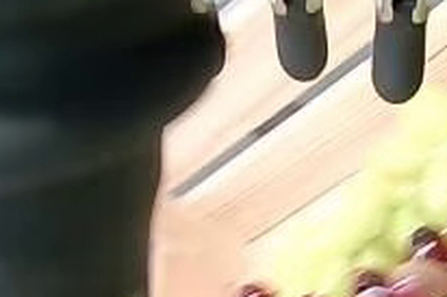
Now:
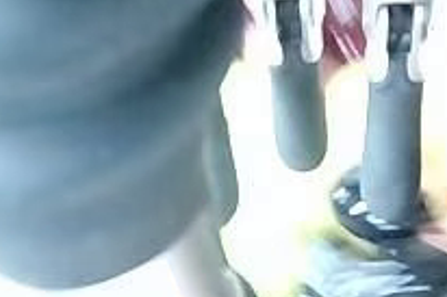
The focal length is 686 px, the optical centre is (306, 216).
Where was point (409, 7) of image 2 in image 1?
moved
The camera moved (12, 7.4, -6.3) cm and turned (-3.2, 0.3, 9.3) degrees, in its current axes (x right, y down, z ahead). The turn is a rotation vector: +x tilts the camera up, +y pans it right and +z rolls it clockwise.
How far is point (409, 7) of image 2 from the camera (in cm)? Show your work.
In image 1: it moved, so can't triangulate
Depth ≈ 14.6 cm
